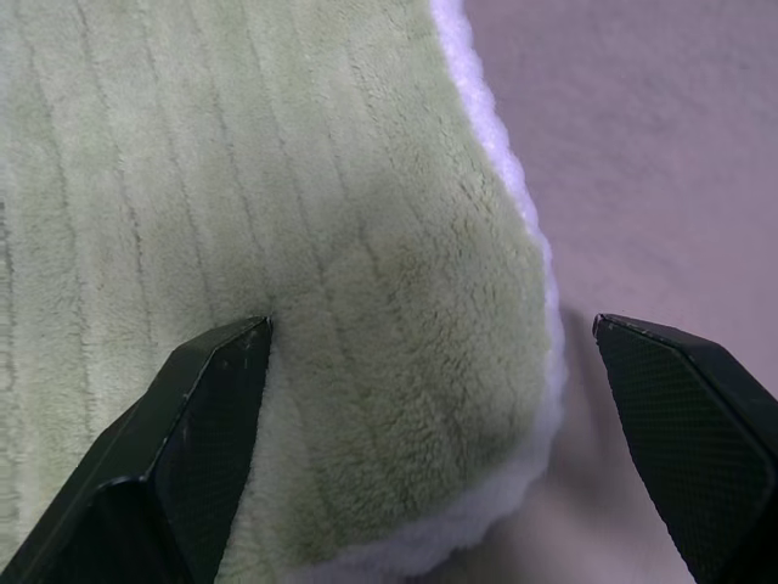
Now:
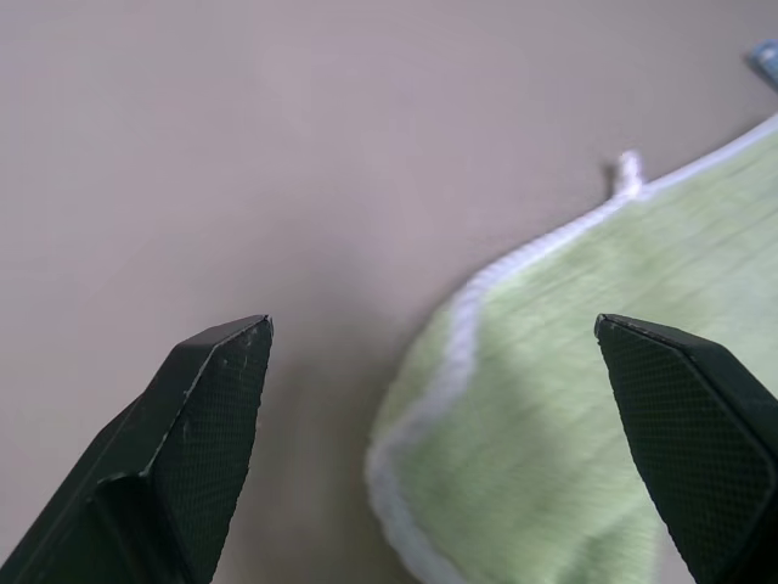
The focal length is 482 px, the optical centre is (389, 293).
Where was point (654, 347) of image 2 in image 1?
on the gripper
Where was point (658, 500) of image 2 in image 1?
on the gripper
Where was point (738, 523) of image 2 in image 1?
on the gripper
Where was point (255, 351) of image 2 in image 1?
on the gripper
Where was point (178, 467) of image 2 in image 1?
on the gripper
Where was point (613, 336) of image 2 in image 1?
on the gripper
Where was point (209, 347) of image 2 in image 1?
on the gripper
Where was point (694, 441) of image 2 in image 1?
on the gripper
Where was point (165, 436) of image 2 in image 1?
on the gripper
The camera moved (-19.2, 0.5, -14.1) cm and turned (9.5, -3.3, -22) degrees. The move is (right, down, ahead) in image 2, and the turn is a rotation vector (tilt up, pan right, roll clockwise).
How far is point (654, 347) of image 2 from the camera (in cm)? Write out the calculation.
In image 1: it moves with the camera, so can't triangulate
Estimated depth ≈ 8.1 cm
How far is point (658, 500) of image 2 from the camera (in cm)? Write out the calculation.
In image 1: it moves with the camera, so can't triangulate
Estimated depth ≈ 8.0 cm
